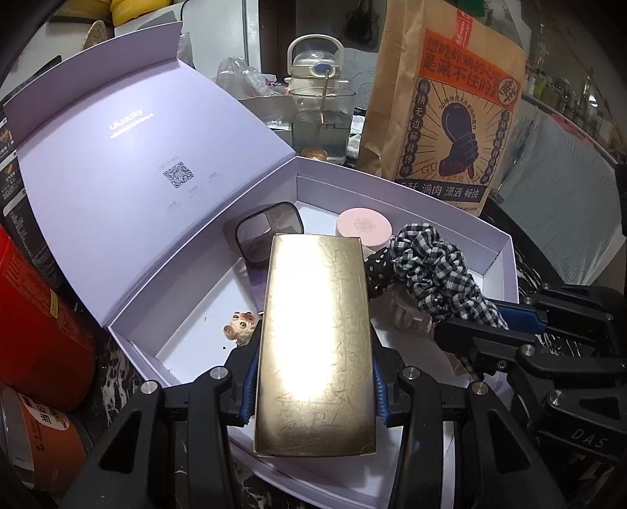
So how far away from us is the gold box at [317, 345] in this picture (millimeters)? 89 millimeters
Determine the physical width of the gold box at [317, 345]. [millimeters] 44 millimeters
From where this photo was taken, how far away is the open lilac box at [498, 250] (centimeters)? 17.2 centimeters
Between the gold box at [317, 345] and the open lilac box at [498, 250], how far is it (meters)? 0.192 meters
